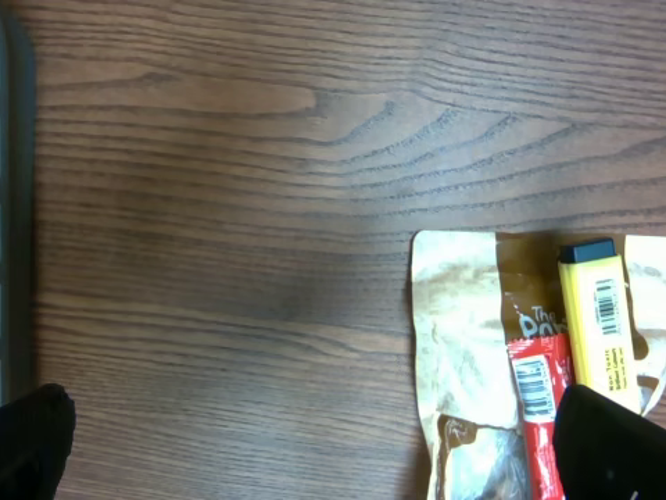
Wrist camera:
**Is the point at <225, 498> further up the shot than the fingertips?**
No.

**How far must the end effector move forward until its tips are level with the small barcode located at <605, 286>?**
10 centimeters.

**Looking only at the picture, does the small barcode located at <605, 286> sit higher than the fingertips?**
Yes.

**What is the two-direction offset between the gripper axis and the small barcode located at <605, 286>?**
Right by 14 centimeters; down by 3 centimeters.

